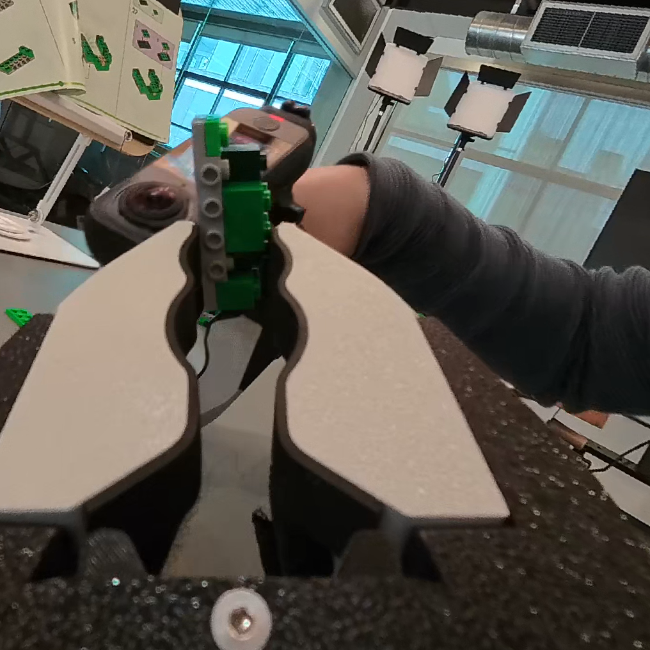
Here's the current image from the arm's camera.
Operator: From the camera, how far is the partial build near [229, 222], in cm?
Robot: 12.1 centimeters
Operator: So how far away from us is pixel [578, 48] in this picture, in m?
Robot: 3.495 meters
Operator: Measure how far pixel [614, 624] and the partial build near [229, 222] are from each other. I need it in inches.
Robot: 3.8 inches
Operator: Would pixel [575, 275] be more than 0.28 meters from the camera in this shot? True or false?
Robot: true
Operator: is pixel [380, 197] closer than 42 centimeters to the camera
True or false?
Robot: true
